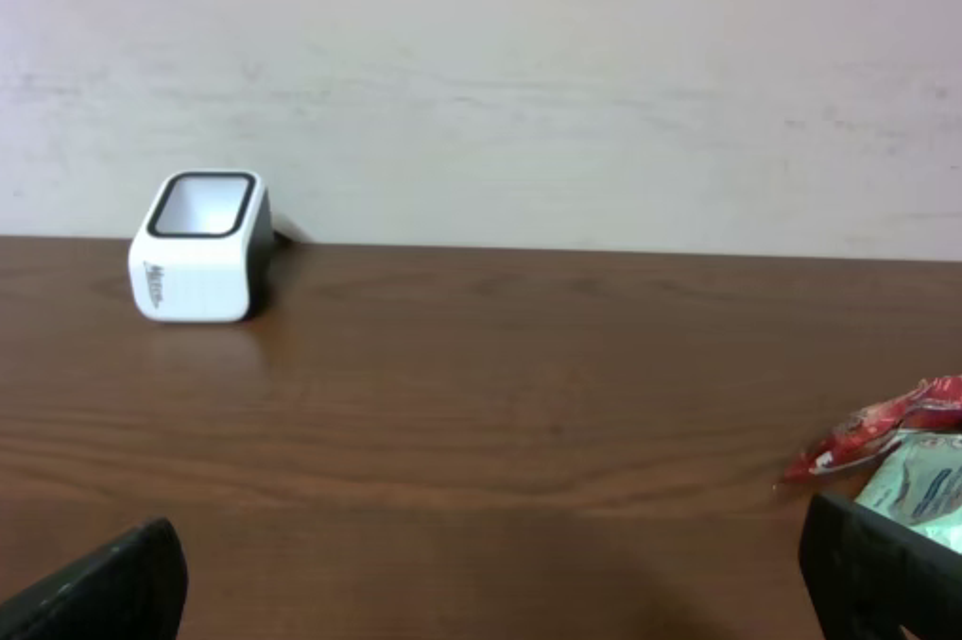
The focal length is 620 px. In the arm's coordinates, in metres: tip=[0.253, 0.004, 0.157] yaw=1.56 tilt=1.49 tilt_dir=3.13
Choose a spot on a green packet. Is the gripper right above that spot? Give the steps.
Green packet: pixel (959, 488)
Spot straight below the gripper: below the picture
Gap right in the picture ≈ 0.234 m
Gap up in the picture ≈ 0.157 m
Picture right, in the arm's axes = (cos(yaw), sin(yaw)) = (cos(1.56), sin(1.56)) = (0.011, 1.000)
Picture up, in the arm's axes = (-sin(yaw), cos(yaw)) = (-1.000, 0.011)
Move = gap right × picture right + gap up × picture up = 0.234 × (0.011, 1.000) + 0.157 × (-1.000, 0.011) = (-0.154, 0.236) m
Target = tip + move = (0.253, 0.004) + (-0.154, 0.236) = (0.099, 0.240) m
Length of the move = √((-0.154)² + 0.236²) = 0.282 m
Lined up (within 0.02 m)? 0.282 ≥ 0.02, so no
